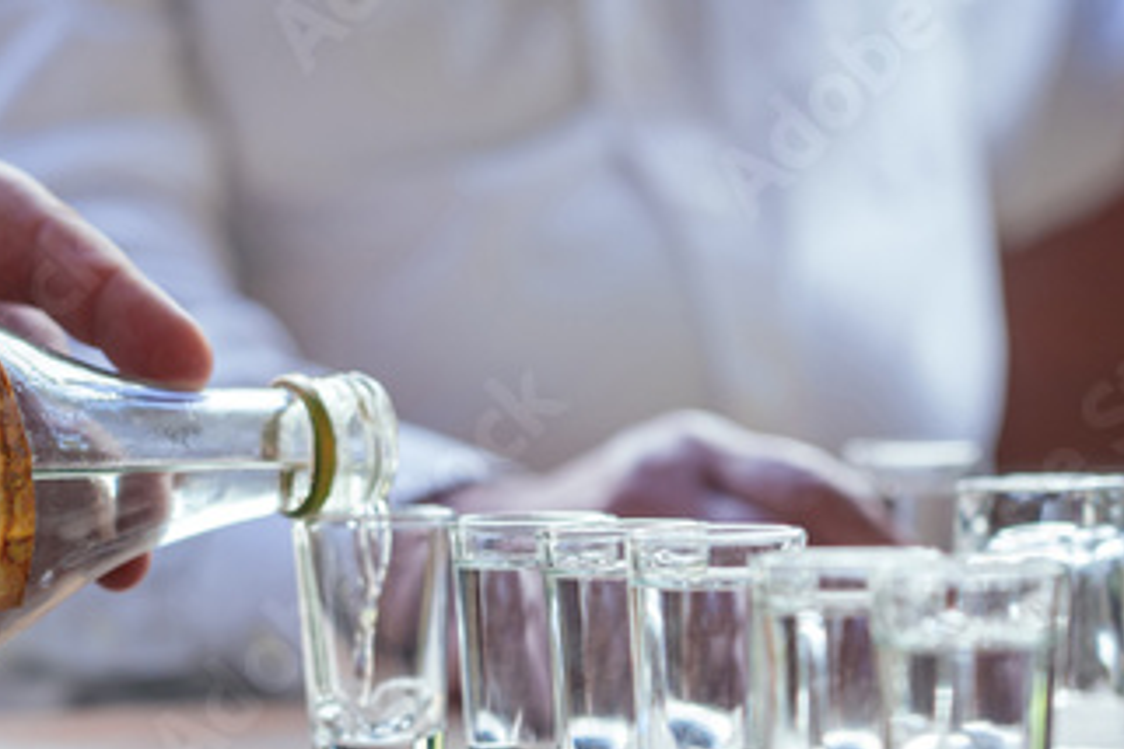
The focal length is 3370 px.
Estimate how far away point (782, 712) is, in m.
0.661
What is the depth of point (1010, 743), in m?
0.640
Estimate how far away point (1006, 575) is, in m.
0.638
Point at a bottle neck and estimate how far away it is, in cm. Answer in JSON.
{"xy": [218, 432], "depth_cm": 83.1}
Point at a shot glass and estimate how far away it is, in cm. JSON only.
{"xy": [968, 747], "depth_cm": 63.9}
